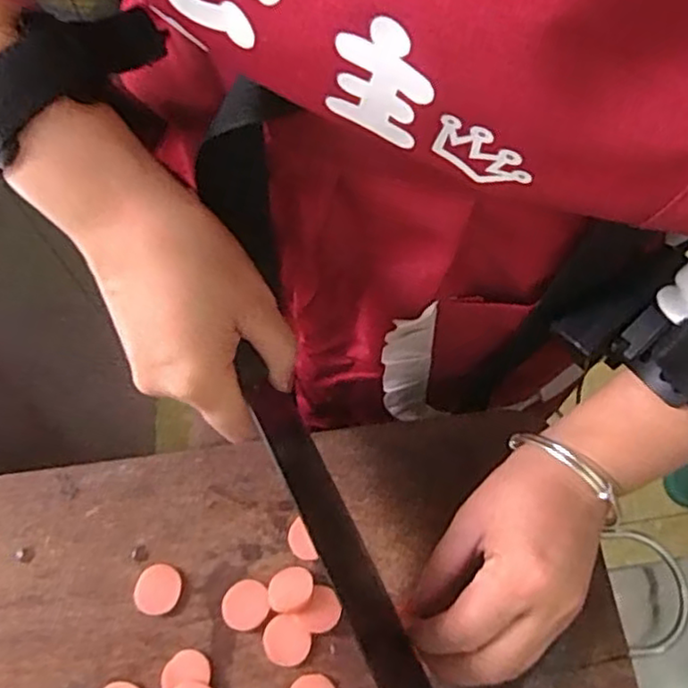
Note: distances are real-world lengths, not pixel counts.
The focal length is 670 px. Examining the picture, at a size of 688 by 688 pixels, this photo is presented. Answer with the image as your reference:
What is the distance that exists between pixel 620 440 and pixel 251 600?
19.1cm

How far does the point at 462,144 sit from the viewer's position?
19.3 cm

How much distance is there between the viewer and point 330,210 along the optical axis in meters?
0.310

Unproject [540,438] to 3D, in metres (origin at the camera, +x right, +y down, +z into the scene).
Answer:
(0.095, 0.045, 0.318)

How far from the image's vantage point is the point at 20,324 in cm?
101.4

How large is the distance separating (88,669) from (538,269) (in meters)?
0.285

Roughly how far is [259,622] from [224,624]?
18 mm

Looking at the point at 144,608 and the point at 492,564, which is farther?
the point at 144,608

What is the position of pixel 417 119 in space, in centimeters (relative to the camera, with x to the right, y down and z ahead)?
(2.2, -6.5, 19.2)

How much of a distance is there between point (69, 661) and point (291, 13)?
305 mm

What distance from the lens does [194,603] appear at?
340 millimetres

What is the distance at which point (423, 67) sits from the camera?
0.173 metres

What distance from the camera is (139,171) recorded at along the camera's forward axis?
251 millimetres

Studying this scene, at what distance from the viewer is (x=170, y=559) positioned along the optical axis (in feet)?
1.144

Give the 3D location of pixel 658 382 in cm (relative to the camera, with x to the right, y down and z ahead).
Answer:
(13.7, 1.6, 28.3)

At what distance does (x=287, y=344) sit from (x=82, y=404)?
88.6 cm

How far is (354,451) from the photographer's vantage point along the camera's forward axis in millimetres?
367

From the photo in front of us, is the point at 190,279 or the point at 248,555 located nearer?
the point at 190,279

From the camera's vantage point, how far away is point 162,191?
10.02 inches

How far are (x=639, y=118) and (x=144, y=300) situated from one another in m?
0.182
